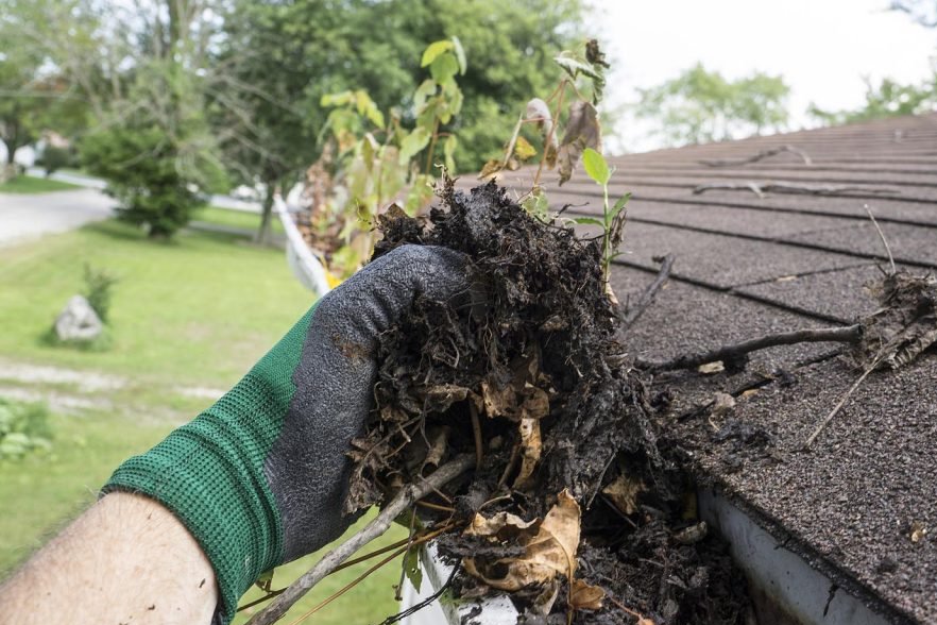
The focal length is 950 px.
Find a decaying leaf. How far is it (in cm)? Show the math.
Location: (538, 551)
Opposite edges: (491, 586), (581, 518)
Size in the image = √((581 − 491)² + (586 − 518)²) = 113 px
Physical size ≈ 4.6 cm
Distance = focal length × physical size ÷ size in the image = 950 × 4.6 ÷ 113 = 38.7 cm
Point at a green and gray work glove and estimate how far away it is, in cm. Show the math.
Location: (289, 427)
Opposite edges: (201, 545), (426, 248)
Size in the image = √((426 − 201)² + (545 − 248)²) = 373 px
Physical size ≈ 16.7 cm
Distance = focal length × physical size ÷ size in the image = 950 × 16.7 ÷ 373 = 42.5 cm
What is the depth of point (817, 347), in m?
0.520
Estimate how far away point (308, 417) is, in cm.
42.2
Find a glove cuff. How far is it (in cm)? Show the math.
Location: (214, 494)
Opposite edges: (183, 426), (255, 581)
Size in the image = √((255 − 183)² + (581 − 426)²) = 171 px
Physical size ≈ 7.3 cm
Distance = focal length × physical size ÷ size in the image = 950 × 7.3 ÷ 171 = 40.6 cm
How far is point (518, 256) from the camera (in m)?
0.427
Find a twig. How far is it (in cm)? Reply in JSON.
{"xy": [347, 550], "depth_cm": 40.7}
